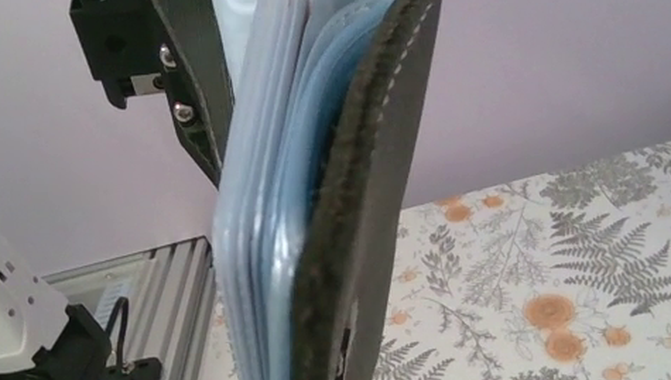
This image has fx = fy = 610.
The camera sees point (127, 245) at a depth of 79.4 centimeters.
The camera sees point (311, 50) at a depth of 8.3 centimeters.
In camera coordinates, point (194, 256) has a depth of 75.3 centimeters.
